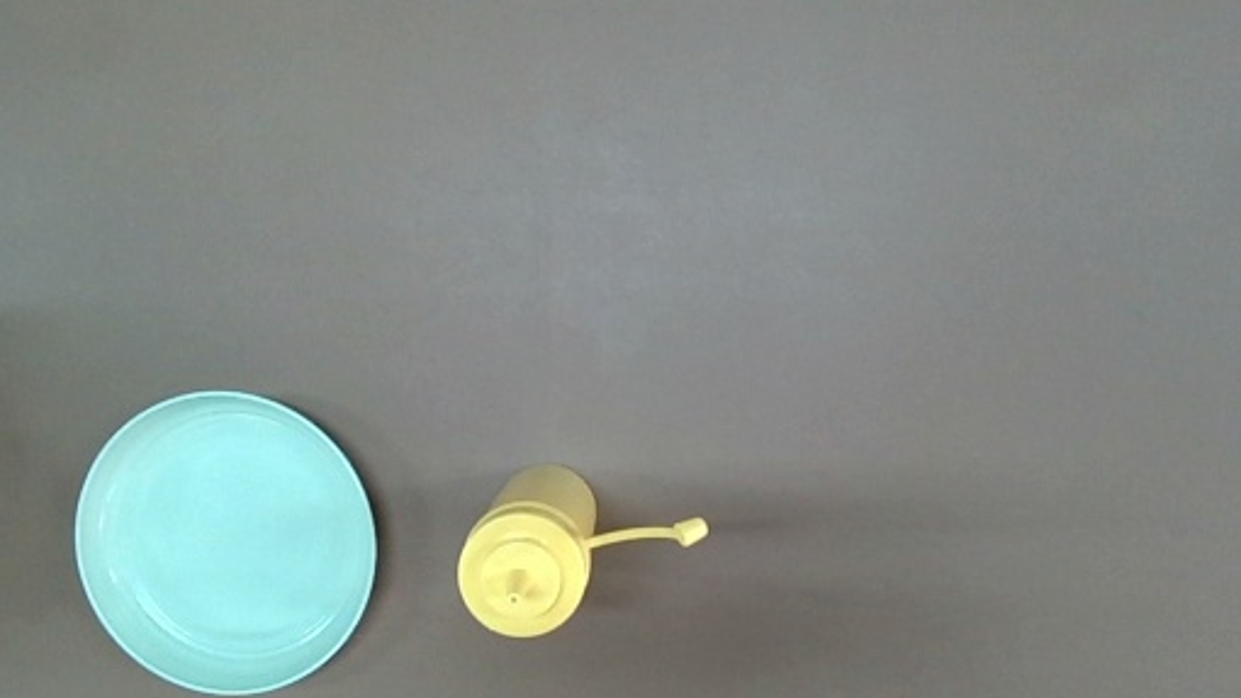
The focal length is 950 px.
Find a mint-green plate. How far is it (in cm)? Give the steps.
Location: (222, 533)
Opposite edges: (226, 392), (226, 694)
Size in pixels = 694 − 392 = 302 px
Actual size ≈ 19.8 cm
Depth = focal length × actual size ÷ size in pixels = 950 × 19.8 ÷ 302 = 62.3 cm
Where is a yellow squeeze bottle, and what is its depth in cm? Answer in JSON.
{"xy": [524, 565], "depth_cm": 43.8}
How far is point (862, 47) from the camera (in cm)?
57.8
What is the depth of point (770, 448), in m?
0.600
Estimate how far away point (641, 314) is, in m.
0.598
